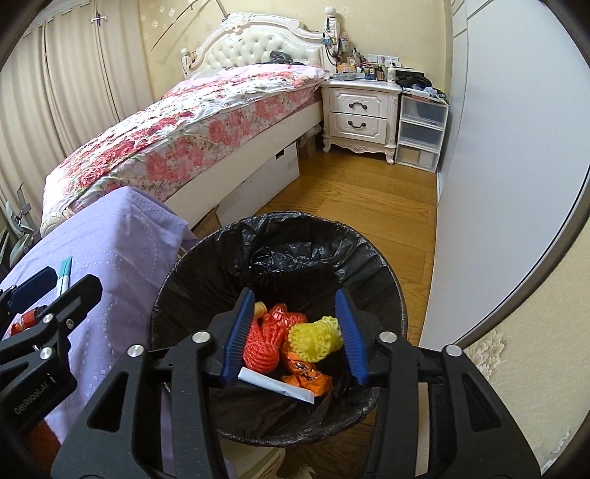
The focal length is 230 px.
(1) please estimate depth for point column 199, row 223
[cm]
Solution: 85.6 cm.
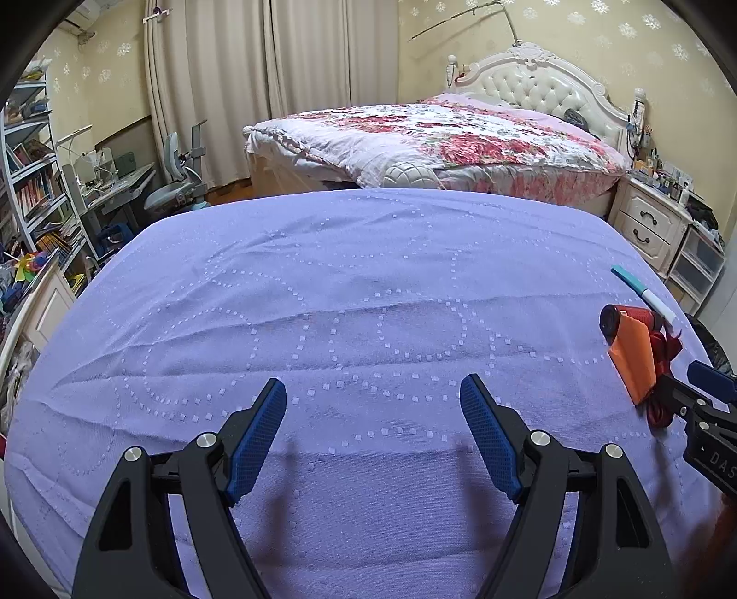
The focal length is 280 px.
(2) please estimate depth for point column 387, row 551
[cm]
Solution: 8.7 cm.
